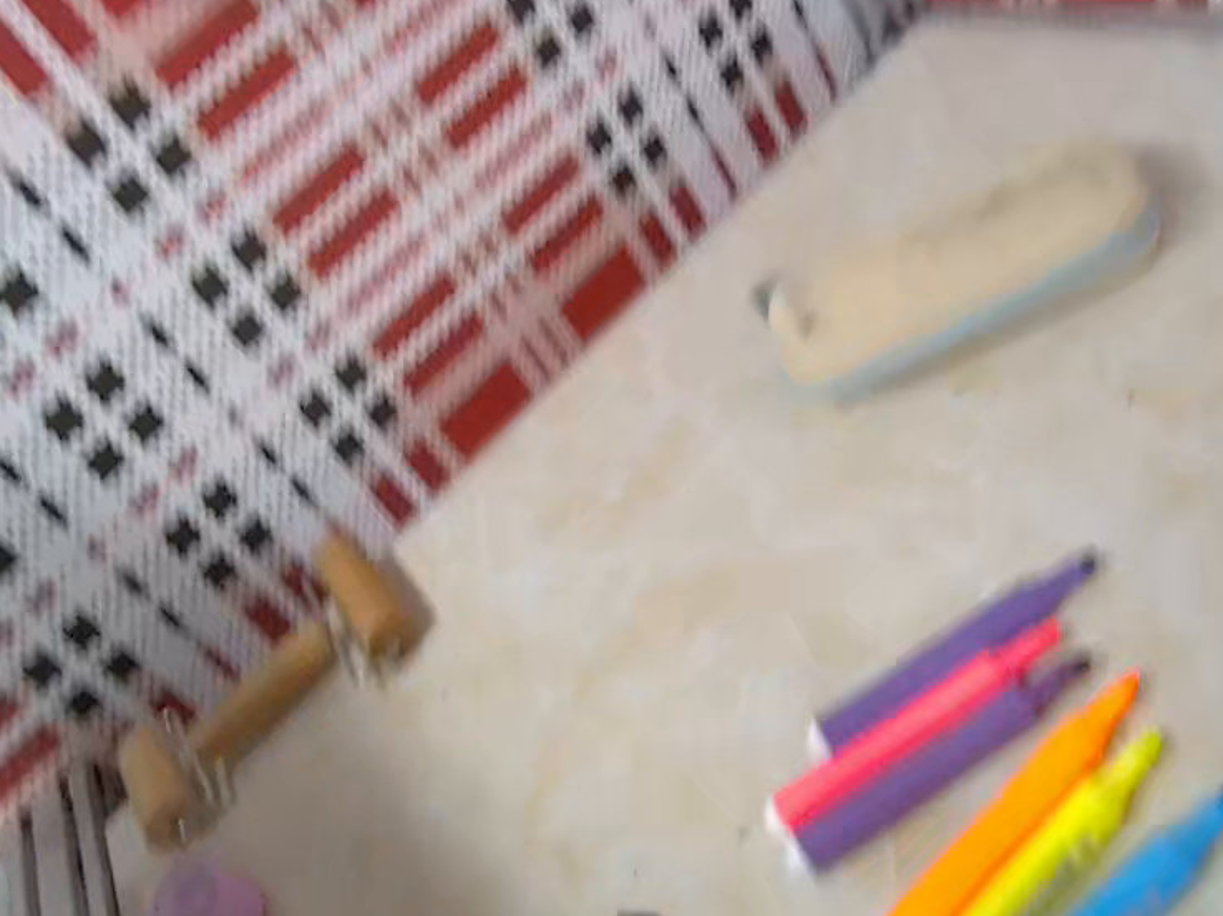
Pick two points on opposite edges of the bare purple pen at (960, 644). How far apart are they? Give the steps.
Physical size ≈ 12.1 cm
Edge pixels: (813, 739), (1097, 558)
Size in the image = √((1097 - 813)² + (739 - 558)²) = 337 px
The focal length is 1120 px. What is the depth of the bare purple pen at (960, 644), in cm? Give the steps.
Distance = focal length · physical size / size in the image = 1120 · 12.1 / 337 = 40.2 cm
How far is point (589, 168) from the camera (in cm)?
76.5
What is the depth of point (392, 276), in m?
0.72
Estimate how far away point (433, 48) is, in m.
0.69
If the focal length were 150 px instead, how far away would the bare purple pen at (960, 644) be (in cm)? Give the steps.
Distance = focal length · physical size / size in the image = 150 · 12.1 / 337 = 5.4 cm
